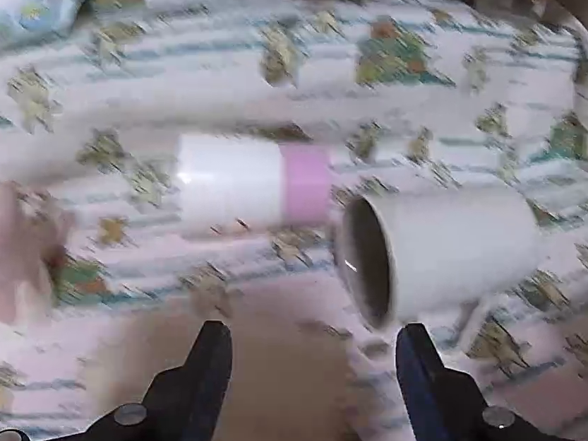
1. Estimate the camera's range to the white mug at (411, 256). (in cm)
22.2 cm.
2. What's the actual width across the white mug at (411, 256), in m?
0.069 m.
